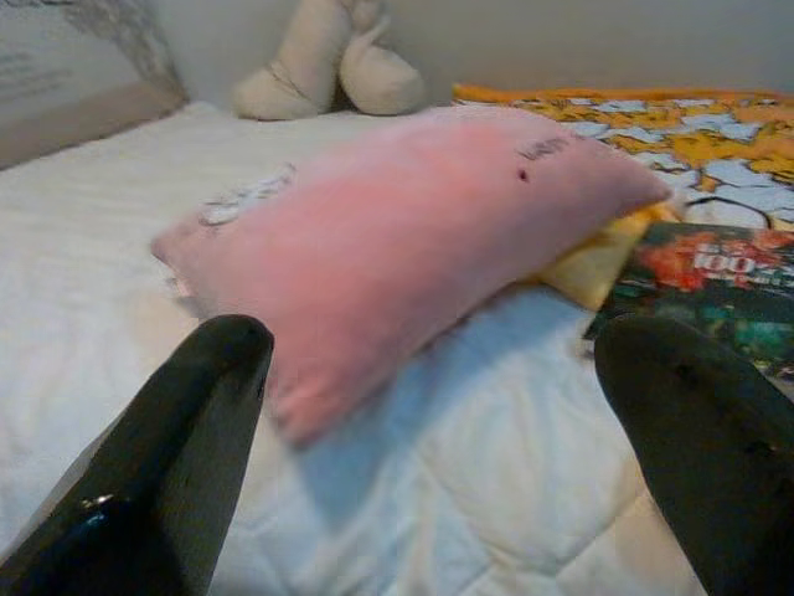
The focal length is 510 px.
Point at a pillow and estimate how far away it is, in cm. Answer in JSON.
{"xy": [397, 237], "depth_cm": 31.4}
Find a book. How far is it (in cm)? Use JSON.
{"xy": [720, 279], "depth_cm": 40.9}
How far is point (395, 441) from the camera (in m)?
0.334
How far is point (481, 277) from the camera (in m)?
0.349
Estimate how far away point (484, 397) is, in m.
0.357
